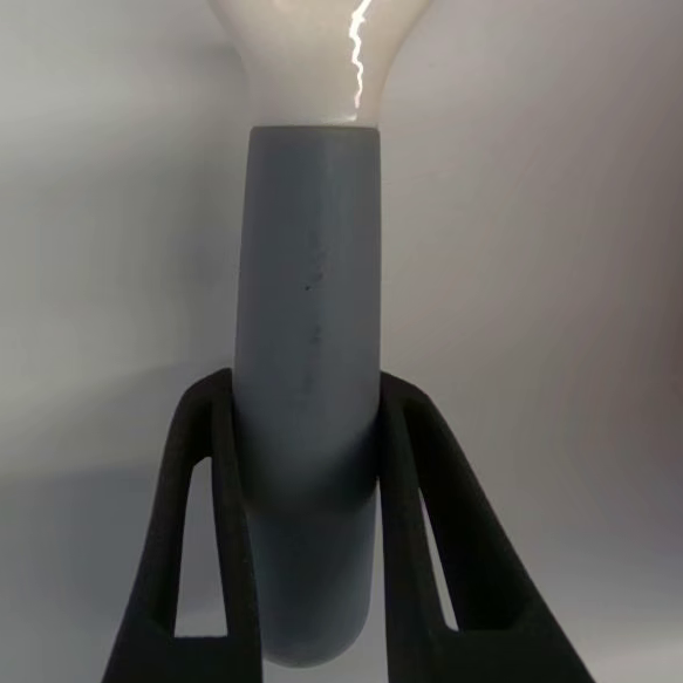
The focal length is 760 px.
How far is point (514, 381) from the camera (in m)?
0.15
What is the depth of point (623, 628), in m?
0.18
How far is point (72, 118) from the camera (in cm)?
12.8
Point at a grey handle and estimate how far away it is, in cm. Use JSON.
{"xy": [312, 220], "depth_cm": 10.5}
